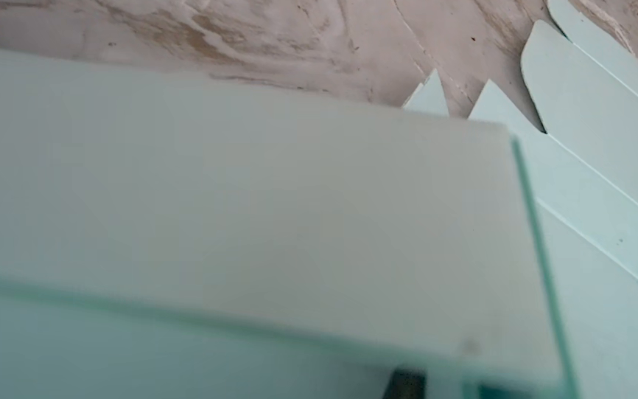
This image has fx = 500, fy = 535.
Input: Is the spot at pixel (608, 23) more remote from the camera than the spot at pixel (322, 18)? Reply YES or NO.
Output: YES.
Input: Give me the range from the camera to the spot at pixel (625, 29). (in cm)
Output: 35.0 cm.
Input: Along the viewing direction, how far away is the spot at pixel (613, 315), in cm?
Output: 23.5 cm.
